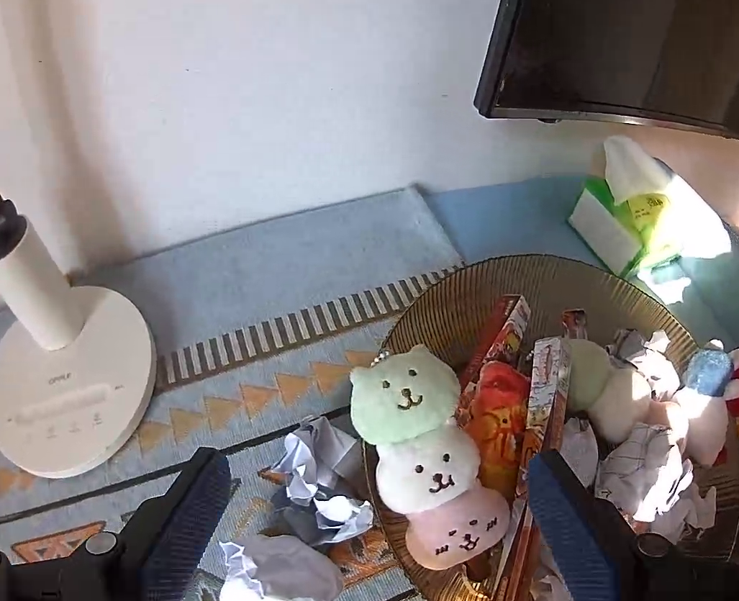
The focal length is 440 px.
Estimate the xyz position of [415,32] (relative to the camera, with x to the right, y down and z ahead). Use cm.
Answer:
(3.4, -20.6, 29.3)

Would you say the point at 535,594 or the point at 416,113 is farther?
the point at 416,113

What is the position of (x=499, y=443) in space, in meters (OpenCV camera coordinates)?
(0.070, 0.076, 0.223)

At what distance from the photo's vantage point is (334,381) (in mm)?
306

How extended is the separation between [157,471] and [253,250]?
19.7 cm

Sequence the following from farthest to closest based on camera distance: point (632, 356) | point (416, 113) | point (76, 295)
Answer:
point (416, 113) → point (76, 295) → point (632, 356)

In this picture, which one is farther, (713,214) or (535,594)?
(713,214)

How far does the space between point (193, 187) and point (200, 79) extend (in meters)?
0.095

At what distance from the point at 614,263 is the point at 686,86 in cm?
19.7

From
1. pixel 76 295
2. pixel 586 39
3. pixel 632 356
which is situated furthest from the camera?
pixel 76 295

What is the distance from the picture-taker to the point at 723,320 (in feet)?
1.289

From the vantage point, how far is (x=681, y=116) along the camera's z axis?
0.316m

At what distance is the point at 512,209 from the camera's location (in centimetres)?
44.8

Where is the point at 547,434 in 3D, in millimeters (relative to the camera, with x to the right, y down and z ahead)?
(93, 69, 211)

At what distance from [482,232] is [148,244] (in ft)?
1.012

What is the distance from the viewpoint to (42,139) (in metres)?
0.231

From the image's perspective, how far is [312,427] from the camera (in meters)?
0.238

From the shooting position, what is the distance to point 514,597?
0.169 metres

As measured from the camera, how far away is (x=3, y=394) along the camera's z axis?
246 mm

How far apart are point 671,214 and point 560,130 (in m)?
0.154

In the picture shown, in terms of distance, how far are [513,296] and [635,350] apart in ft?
0.318

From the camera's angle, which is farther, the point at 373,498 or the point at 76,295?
the point at 76,295

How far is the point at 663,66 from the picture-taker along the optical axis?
258 mm
